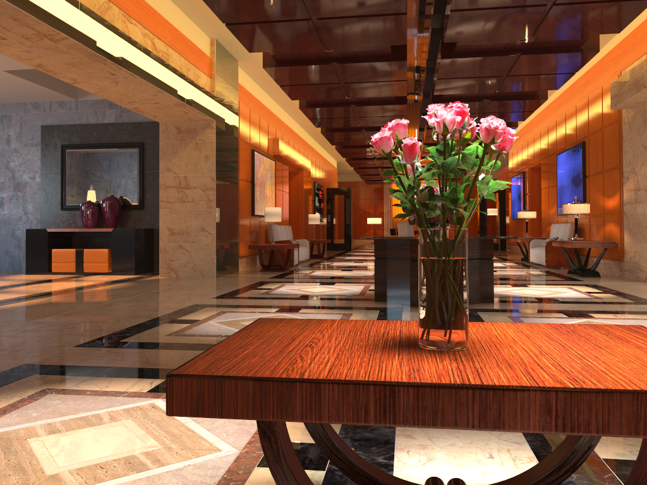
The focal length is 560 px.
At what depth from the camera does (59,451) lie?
209cm

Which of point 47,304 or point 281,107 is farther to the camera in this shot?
point 281,107

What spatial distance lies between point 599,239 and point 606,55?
3355mm

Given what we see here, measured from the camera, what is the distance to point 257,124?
12697mm

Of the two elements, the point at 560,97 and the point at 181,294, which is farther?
the point at 560,97

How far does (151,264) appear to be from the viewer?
35.7 feet

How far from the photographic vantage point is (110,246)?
1114cm

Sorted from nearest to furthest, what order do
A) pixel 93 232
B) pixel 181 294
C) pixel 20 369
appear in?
pixel 20 369, pixel 181 294, pixel 93 232

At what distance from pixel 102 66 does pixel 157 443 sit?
5.46m

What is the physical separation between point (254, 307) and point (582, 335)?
4.73 m

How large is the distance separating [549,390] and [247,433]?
1.54m

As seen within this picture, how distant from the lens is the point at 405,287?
20.1ft

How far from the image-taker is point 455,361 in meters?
1.21

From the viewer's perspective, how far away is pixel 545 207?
14557 mm

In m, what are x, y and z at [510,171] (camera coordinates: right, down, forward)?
(6.50, -1.69, 19.48)

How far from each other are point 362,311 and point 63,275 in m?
6.95

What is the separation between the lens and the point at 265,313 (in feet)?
18.1

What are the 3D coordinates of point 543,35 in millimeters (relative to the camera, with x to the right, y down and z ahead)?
(2802, -2348, 7125)

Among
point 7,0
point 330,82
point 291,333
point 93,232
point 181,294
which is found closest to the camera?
point 291,333

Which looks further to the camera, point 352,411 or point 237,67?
point 237,67

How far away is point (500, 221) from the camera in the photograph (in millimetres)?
21332

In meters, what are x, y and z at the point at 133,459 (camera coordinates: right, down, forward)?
(-0.68, 0.86, 2.01)

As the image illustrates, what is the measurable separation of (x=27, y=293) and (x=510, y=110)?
9.40 metres
